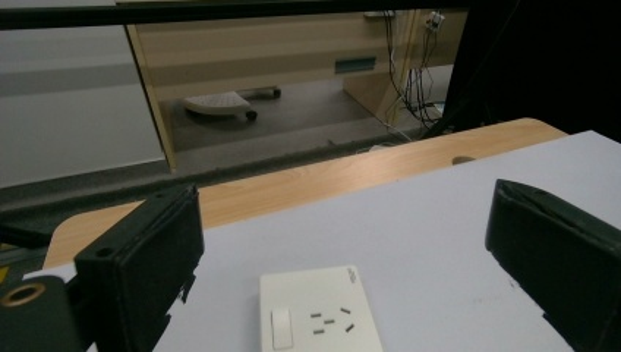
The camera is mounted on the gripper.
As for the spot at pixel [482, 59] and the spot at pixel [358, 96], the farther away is the spot at pixel [358, 96].
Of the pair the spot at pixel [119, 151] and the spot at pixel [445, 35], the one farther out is the spot at pixel [445, 35].
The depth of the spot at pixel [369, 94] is 193 cm.
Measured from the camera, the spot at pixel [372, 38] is 145 cm away.
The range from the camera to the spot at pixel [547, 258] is 7 cm.
